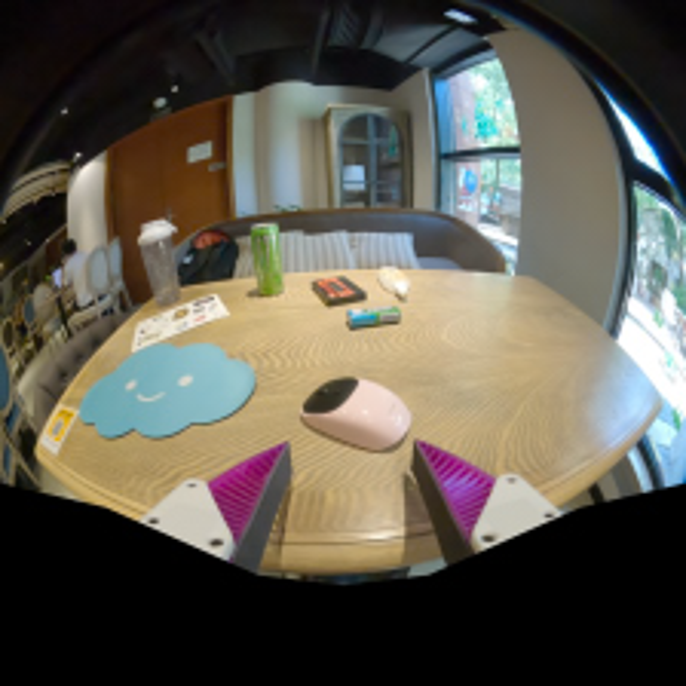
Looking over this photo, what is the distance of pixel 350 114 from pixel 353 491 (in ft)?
9.463

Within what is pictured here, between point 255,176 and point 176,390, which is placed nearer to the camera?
point 176,390

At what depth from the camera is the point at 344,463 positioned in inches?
8.46

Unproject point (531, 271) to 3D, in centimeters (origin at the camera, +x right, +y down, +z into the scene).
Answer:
(98.6, -37.5, 111.2)

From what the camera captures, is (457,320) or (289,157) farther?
(289,157)

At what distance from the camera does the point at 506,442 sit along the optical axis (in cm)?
21.4

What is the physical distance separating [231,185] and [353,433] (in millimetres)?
3011

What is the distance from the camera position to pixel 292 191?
2466 millimetres

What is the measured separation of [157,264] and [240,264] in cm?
88.6

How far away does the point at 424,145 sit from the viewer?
192.7 cm

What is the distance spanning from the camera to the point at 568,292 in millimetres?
877

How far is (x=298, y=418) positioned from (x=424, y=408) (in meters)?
0.130

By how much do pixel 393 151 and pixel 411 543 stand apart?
2.965 m

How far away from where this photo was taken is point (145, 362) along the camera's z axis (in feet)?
1.134

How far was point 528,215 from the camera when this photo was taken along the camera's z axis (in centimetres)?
103.3

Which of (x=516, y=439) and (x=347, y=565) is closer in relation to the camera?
(x=347, y=565)

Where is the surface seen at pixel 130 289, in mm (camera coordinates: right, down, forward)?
(-2798, -695, 2607)

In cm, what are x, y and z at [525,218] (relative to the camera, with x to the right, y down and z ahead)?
(96.9, -65.8, 106.2)

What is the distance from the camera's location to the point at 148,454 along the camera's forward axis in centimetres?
20.6

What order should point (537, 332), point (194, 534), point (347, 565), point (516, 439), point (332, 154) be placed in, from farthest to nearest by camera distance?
point (332, 154), point (537, 332), point (516, 439), point (347, 565), point (194, 534)

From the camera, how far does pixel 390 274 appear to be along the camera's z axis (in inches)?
22.98

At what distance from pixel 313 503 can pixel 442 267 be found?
4.367 feet

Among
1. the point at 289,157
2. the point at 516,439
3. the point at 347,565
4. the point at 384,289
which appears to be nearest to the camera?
the point at 347,565
